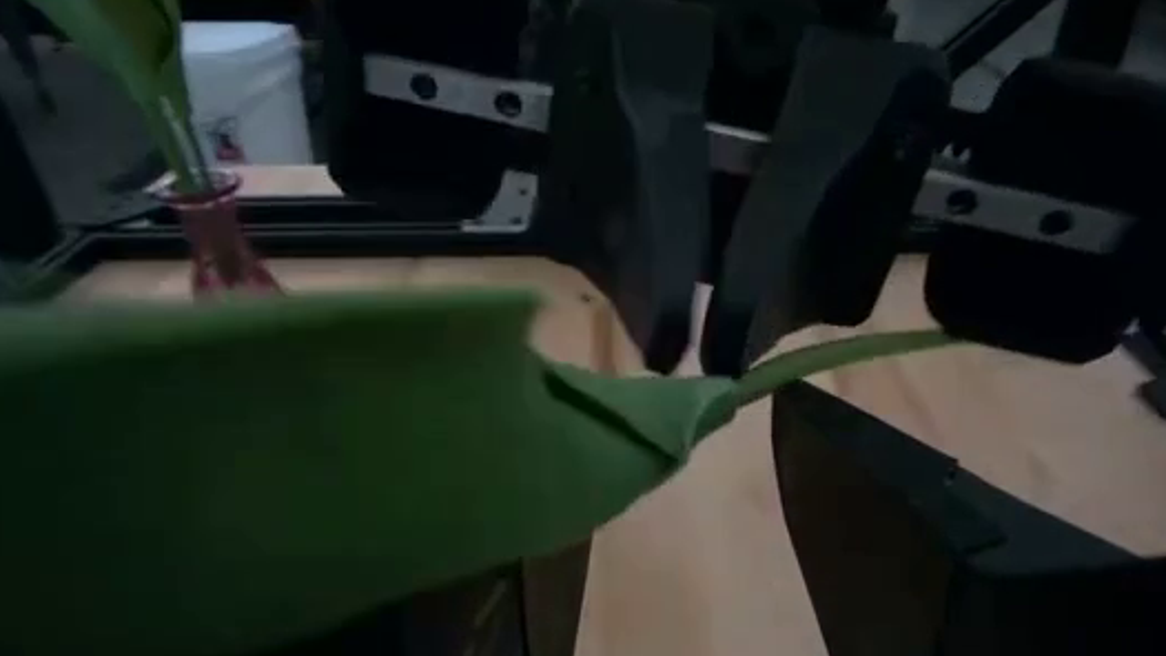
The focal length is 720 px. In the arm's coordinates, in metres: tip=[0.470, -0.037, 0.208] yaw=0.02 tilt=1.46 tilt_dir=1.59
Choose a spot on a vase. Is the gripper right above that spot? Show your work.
Vase: pixel (229, 271)
Where the gripper would land: (696, 413)
Error right in the picture: about -0.196 m
Error up in the picture: about 0.212 m
Picture right, in the arm's axes = (cos(yaw), sin(yaw)) = (cos(0.02), sin(0.02)) = (1.000, 0.020)
Picture up, in the arm's axes = (-sin(yaw), cos(yaw)) = (-0.020, 1.000)
Move = error right * picture right + error up * picture up = -0.196 * (1.000, 0.020) + 0.212 * (-0.020, 1.000) = (-0.200, 0.208) m
New position = tip + move = (0.470, -0.037) + (-0.200, 0.208) = (0.270, 0.171) m
Length of the move = sqrt((-0.200)^2 + 0.208^2) = 0.289 m
Lined up (within 0.02 m)? 0.289 >= 0.02, so no
